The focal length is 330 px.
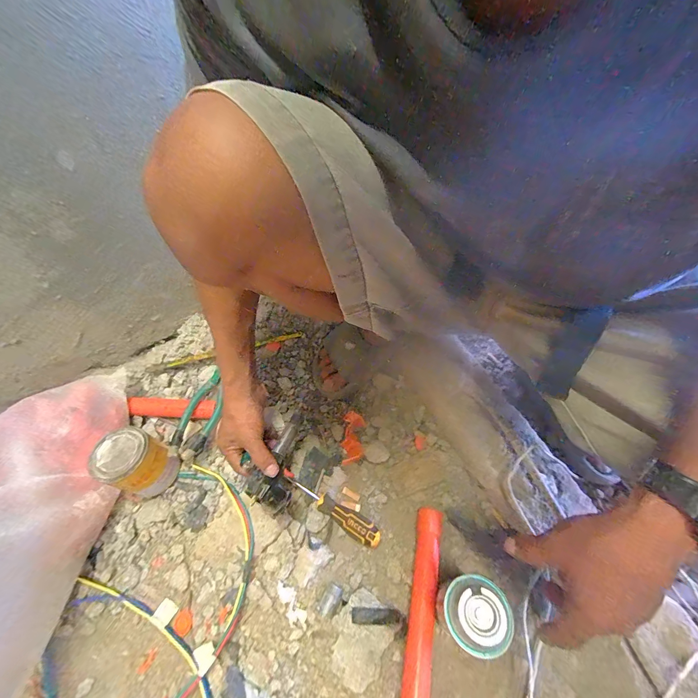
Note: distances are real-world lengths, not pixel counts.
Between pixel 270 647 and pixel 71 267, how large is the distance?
589 mm

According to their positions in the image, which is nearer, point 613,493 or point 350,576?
point 350,576

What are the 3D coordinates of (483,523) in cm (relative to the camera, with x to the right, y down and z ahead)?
(20.6, 26.8, 50.5)

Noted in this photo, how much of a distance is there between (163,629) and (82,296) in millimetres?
496

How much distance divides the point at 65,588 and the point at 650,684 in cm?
73.1

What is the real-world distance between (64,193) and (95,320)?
8.69 inches

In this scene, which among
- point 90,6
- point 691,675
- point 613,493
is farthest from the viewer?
point 613,493

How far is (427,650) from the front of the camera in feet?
1.34

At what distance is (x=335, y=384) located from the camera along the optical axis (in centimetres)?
61.3

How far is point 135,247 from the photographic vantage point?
0.50 metres

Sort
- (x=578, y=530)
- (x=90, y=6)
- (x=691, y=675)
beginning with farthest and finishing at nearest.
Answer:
(x=691, y=675), (x=90, y=6), (x=578, y=530)

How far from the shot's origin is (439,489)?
0.54 metres

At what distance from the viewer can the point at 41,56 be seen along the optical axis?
1.016 feet

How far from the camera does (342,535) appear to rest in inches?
19.88

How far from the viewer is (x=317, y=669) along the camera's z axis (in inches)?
16.81

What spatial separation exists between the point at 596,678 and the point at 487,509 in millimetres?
199

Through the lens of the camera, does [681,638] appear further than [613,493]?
No

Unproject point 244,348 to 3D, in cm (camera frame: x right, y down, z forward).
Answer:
(-14.9, -0.1, 46.6)

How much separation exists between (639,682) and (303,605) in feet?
1.30

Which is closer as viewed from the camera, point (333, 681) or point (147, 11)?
point (147, 11)

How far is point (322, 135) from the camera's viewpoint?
0.22 m

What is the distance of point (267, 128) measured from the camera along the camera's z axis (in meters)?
0.18

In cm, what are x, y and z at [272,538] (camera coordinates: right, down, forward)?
(-11.7, 28.8, 49.9)
